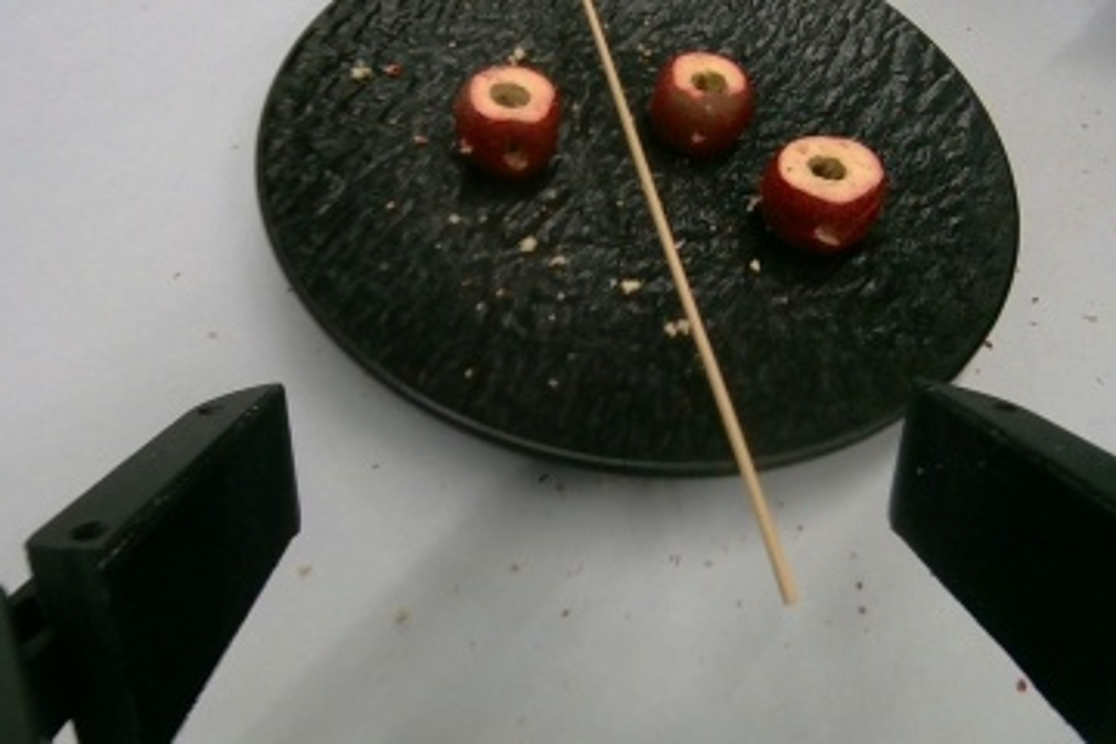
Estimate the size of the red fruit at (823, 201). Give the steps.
Actual size: about 3.1 cm
Opposite edges: (823, 137), (823, 252)
Size in the image = 252 - 137 = 115 px
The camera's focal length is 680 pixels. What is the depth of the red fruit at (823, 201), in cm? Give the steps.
Depth = focal length * actual size / size in the image = 680 * 3.1 / 115 = 18.3 cm
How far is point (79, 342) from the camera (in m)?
0.176
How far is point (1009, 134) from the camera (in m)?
0.225
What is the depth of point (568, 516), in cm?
15.8
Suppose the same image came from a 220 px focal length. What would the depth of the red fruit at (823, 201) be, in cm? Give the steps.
Depth = focal length * actual size / size in the image = 220 * 3.1 / 115 = 5.9 cm
